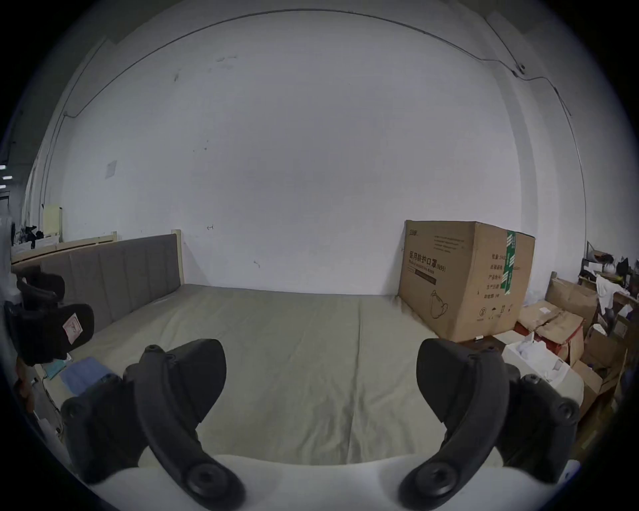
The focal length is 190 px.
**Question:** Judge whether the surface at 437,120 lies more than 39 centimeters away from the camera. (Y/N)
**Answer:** Y.

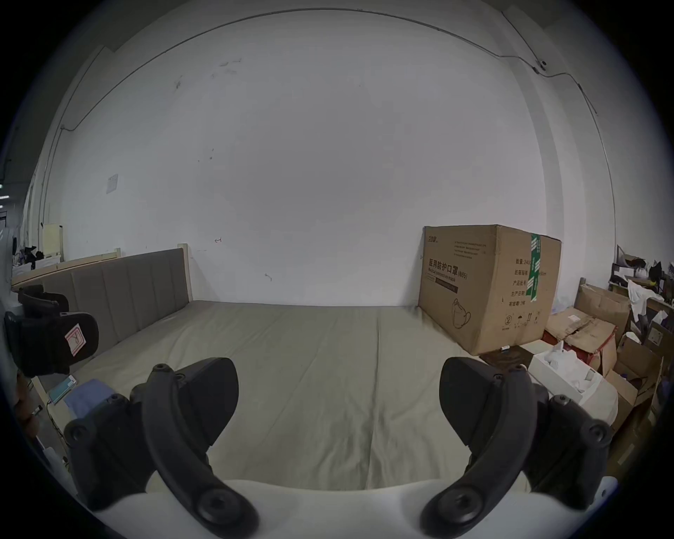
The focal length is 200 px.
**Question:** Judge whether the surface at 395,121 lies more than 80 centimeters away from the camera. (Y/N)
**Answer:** Y.

